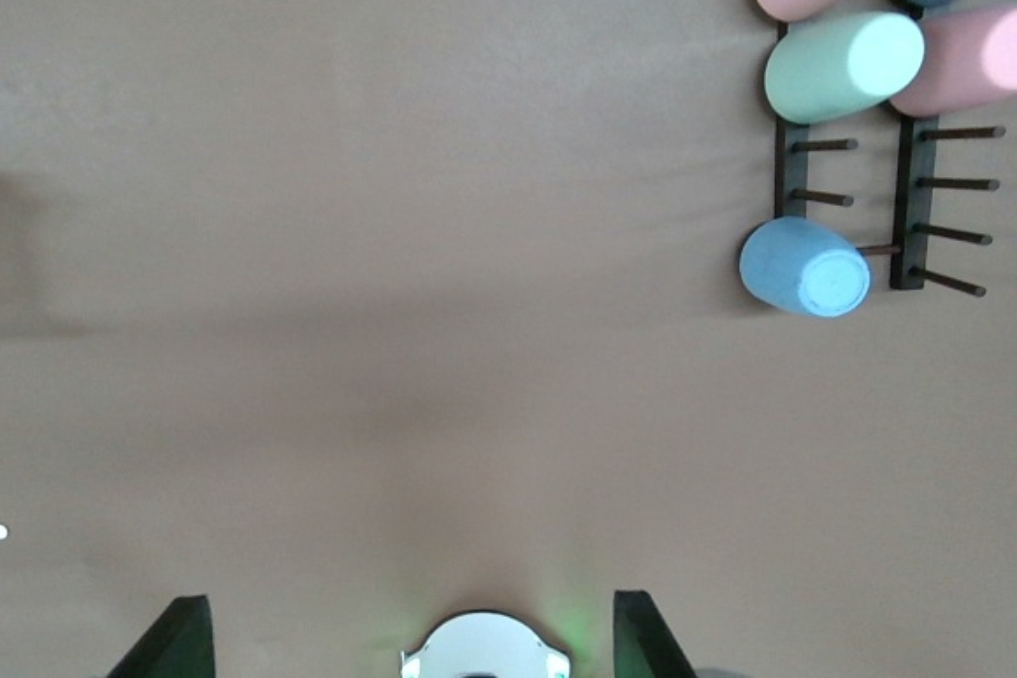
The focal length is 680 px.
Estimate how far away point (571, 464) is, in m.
0.688
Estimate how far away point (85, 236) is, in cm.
64.9
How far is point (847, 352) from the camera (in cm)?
63.8
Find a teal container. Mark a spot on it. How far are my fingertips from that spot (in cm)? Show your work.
Where the fingertips would meet: pixel (414, 603), depth ≈ 16.4 cm
Teal container: pixel (835, 67), depth ≈ 46.6 cm
Forward = object depth - fingertip depth = 46.6 - 16.4 = 30.2 cm
Right of the fingertips ≈ 27.1 cm
Down from the fingertips ≈ -26.0 cm
Straight-line distance = √(forward² + right² + down²) = √(30.2² + 27.1² + (-26.0)²) = 48.2 cm
